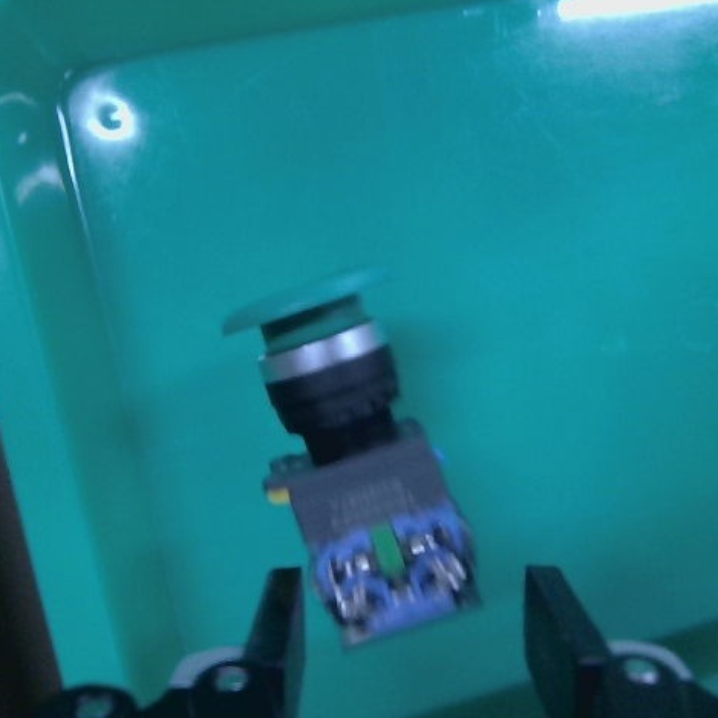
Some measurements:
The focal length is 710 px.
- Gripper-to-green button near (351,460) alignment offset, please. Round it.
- 1 centimetre to the left, then 3 centimetres up
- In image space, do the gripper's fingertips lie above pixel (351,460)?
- no
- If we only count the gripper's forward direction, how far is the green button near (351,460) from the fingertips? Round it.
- about 1 centimetre
